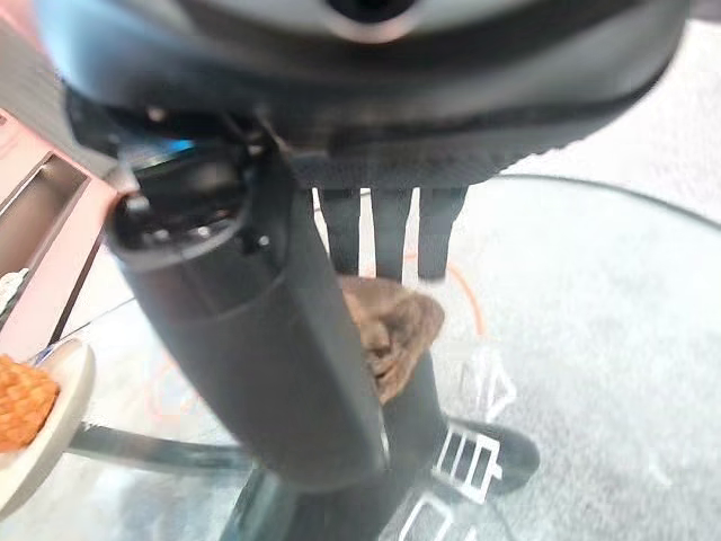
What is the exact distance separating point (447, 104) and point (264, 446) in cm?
7.2

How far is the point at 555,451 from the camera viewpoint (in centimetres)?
41.7

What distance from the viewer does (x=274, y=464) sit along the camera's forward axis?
74 mm

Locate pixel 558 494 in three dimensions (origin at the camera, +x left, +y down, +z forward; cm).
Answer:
(-23.1, 24.8, 39.6)

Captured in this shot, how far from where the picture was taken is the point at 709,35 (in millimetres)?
581

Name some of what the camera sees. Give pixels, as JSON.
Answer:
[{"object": "cloth", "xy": [394, 331]}]

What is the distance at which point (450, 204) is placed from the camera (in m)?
0.10

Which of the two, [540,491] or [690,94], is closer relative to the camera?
[540,491]

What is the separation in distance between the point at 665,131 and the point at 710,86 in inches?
4.22

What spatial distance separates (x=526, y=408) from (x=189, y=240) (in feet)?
1.66

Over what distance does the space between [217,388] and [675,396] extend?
1.666ft

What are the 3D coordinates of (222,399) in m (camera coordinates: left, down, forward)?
(0.026, 0.022, 0.065)

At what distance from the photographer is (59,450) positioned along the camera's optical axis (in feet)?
0.99

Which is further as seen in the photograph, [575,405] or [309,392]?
[575,405]

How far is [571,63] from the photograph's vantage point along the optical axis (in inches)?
1.76

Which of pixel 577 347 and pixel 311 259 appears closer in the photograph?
pixel 311 259

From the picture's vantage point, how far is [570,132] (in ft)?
0.18

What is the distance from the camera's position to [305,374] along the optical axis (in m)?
0.07
